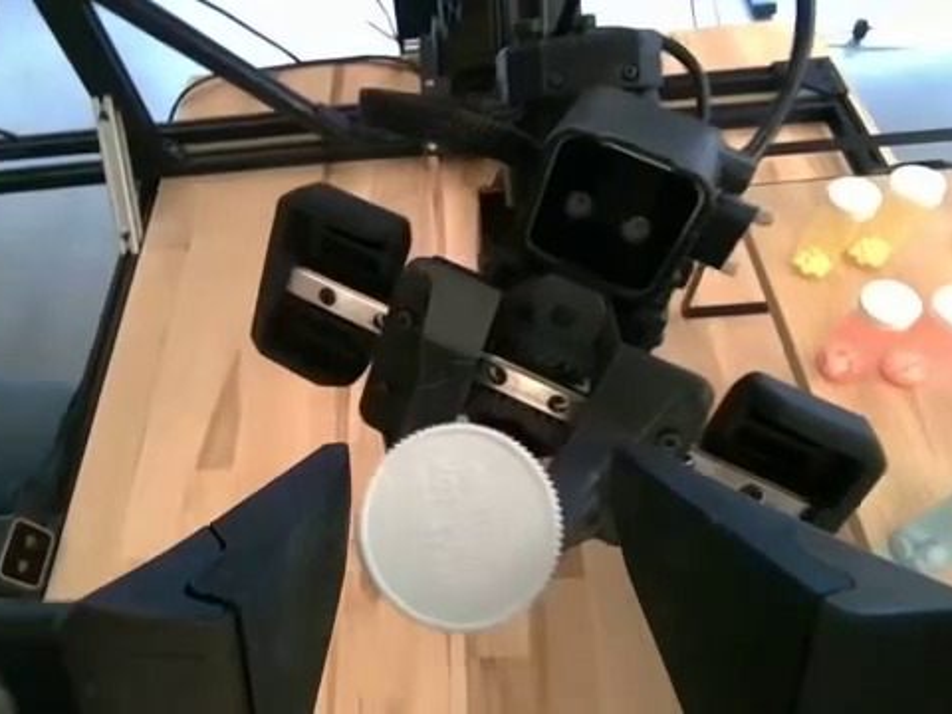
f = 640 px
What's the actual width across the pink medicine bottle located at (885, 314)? Best guess: 0.027 metres.
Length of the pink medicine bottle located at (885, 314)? I'd say 0.063 metres.
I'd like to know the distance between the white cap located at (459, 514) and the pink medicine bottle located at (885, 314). Around 0.307 metres, point to point.
